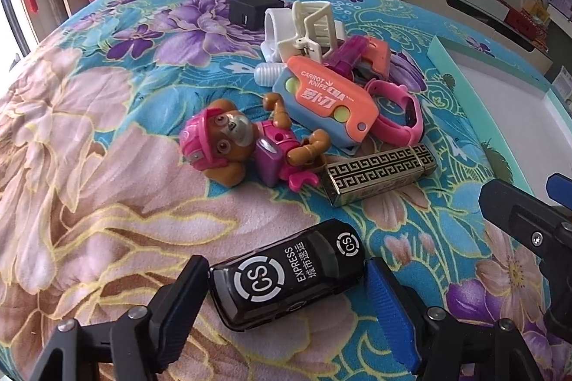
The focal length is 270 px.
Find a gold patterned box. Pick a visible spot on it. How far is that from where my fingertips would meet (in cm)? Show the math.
Where the fingertips would meet: pixel (284, 257), depth ≈ 13.1 cm
Gold patterned box: pixel (350, 180), depth ≈ 14.0 cm
Ahead = object depth − fingertip depth = 14.0 − 13.1 = 0.9 cm
Right of the fingertips ≈ 3.6 cm
Down from the fingertips ≈ -3.9 cm
Distance = √(ahead² + right² + down²) = √(0.9² + 3.6² + (-3.9)²) = 5.4 cm
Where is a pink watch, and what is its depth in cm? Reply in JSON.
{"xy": [398, 135], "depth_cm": 16.6}
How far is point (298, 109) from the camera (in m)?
0.165
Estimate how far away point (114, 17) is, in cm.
25.8
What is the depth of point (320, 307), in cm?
11.8
